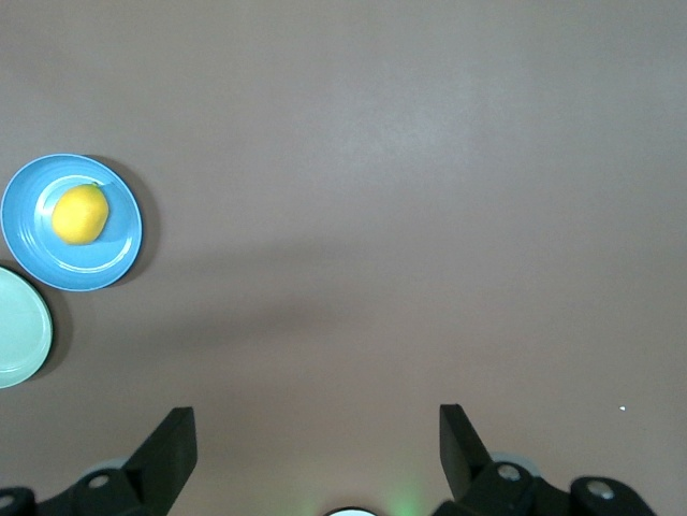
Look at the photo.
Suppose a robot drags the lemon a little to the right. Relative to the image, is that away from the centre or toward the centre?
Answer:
toward the centre
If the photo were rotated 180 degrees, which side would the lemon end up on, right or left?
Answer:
right
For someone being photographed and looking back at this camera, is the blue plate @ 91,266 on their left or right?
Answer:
right
